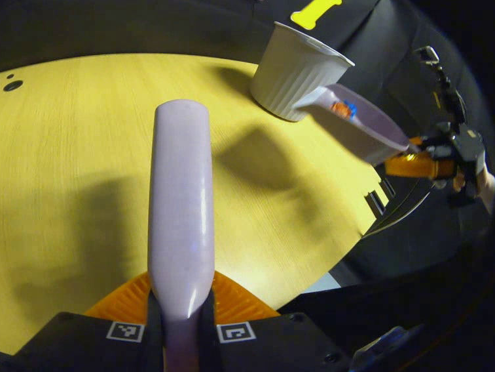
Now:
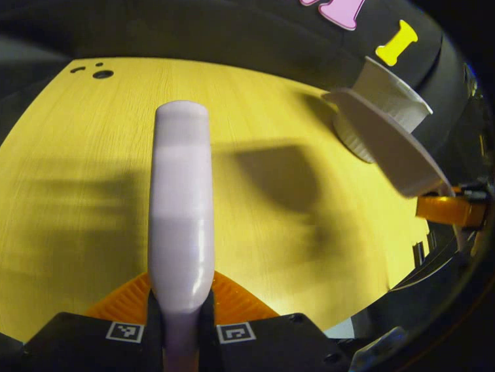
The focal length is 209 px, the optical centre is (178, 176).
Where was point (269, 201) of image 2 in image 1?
hidden
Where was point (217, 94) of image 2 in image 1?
[122, 83]
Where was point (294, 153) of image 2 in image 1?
hidden
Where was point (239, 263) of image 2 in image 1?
hidden
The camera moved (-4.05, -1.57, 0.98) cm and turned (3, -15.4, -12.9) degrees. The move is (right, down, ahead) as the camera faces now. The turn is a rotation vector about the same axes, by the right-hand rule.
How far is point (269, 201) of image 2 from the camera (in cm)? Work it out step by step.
In image 1: hidden, so can't triangulate
Estimated depth ≈ 26.0 cm
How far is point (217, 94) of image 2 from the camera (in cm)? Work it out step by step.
In image 1: (122, 83)
Lens distortion: too large to triangulate
Estimated depth ≈ 40.2 cm
